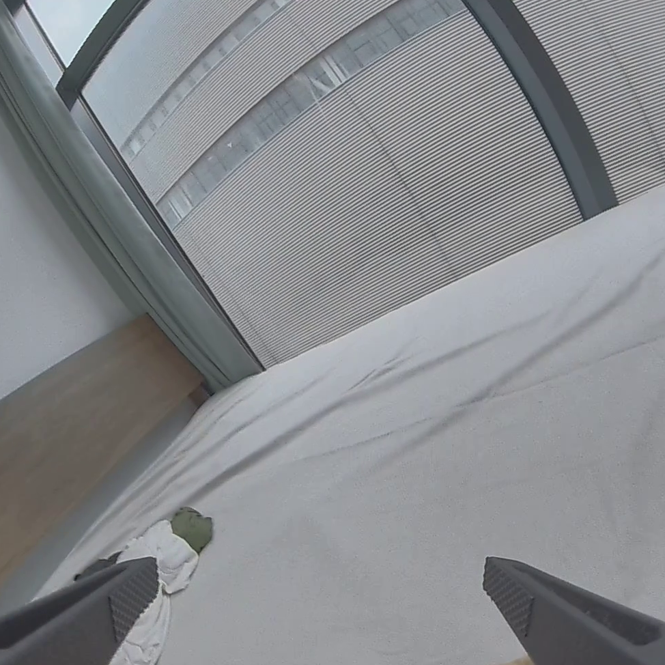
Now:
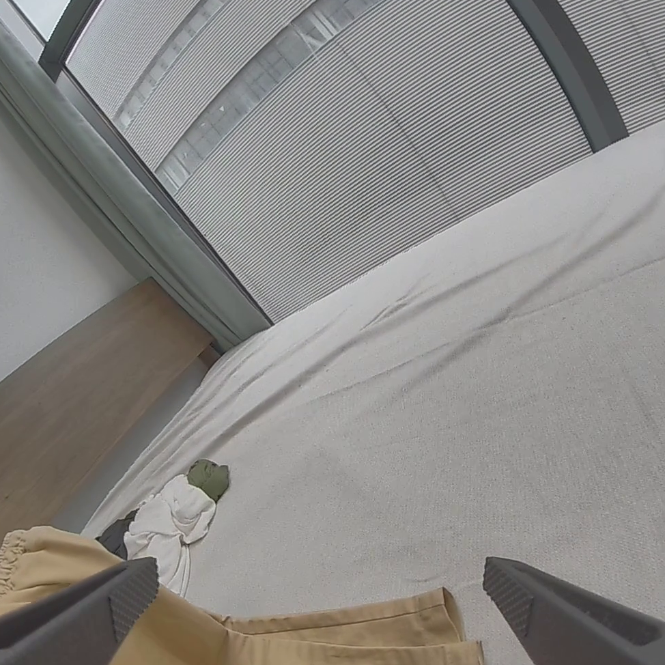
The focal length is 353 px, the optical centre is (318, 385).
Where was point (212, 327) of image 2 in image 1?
[204, 368]
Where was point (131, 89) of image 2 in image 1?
[143, 117]
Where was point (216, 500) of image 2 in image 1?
[199, 551]
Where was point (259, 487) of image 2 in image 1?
[242, 543]
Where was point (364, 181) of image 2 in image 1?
[361, 238]
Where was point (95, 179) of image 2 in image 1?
[101, 213]
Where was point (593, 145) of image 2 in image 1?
[583, 212]
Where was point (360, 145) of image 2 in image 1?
[359, 202]
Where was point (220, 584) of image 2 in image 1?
[199, 637]
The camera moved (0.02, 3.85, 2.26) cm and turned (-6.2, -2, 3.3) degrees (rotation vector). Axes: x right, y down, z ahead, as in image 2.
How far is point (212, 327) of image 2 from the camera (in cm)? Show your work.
In image 1: (204, 368)
Lens distortion: small
Corrected for the turn = (204, 368) rotated by (6.2, 2, -3.3) degrees = (215, 336)
Disparity in y = 336 - 327 = 9 px, too small to triangulate
Estimated depth: about 145.2 cm
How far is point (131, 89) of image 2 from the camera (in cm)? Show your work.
In image 1: (143, 117)
Lens distortion: too large to triangulate
Estimated depth: about 104.6 cm
